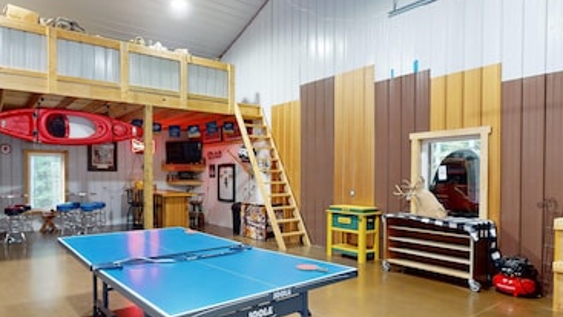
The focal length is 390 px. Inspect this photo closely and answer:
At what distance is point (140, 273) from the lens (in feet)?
7.54

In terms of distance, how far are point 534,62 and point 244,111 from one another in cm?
472

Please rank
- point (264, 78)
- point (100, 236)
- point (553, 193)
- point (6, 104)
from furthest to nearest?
point (264, 78)
point (6, 104)
point (553, 193)
point (100, 236)

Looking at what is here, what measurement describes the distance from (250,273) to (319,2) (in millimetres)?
6174

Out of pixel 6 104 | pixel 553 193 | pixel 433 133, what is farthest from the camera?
pixel 6 104

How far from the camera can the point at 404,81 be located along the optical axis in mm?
6075

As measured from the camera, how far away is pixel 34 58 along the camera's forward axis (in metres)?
5.18

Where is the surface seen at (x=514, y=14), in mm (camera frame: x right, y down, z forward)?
(2631, -1657, 5127)

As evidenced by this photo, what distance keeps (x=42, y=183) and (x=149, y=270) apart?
7678 millimetres

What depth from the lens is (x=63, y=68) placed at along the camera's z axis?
5431mm

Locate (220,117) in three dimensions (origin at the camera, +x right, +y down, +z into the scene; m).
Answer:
(-1.40, -0.89, 8.33)

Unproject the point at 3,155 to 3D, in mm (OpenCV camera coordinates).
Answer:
(-6303, -83, 7855)

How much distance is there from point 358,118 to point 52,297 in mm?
5100

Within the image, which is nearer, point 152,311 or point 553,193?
point 152,311

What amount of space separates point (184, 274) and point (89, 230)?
7079 mm

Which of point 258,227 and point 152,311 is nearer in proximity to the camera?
point 152,311

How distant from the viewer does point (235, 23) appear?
894 centimetres

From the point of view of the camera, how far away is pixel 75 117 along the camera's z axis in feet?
20.1

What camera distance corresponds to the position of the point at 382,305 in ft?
13.5

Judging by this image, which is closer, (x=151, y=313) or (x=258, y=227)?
(x=151, y=313)

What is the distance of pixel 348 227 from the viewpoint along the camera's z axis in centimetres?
613

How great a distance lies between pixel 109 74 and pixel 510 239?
19.6 ft

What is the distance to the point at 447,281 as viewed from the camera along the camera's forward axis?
5192mm
